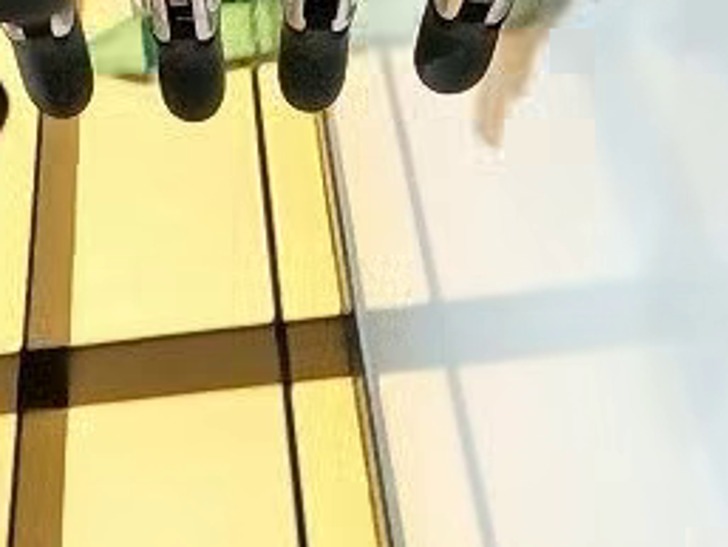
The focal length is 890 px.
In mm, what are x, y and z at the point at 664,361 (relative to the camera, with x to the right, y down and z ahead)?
(45, 14, 148)

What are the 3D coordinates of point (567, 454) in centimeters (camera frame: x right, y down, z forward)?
(4.1, 3.8, 19.4)

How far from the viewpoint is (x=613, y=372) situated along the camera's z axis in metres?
0.167

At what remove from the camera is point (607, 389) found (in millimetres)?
170

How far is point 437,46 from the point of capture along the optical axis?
0.183 meters

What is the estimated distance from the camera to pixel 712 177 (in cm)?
12.8

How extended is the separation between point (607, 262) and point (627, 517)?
45mm

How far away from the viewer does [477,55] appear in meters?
0.186

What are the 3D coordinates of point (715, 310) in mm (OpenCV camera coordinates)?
(46, 5, 132)

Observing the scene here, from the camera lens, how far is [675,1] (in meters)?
0.134

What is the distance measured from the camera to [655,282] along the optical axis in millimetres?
149

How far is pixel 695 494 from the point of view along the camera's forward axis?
5.65 inches

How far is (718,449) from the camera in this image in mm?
135
